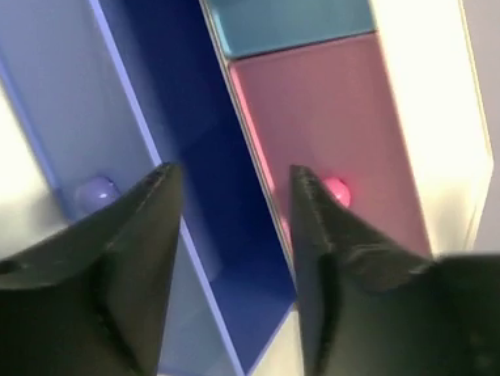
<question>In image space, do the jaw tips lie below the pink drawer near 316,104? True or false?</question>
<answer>True.</answer>
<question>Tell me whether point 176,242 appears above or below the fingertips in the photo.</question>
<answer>Below.</answer>
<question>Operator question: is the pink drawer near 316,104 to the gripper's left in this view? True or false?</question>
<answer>False.</answer>
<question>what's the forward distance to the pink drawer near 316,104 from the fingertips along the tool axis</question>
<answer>7.7 centimeters.</answer>
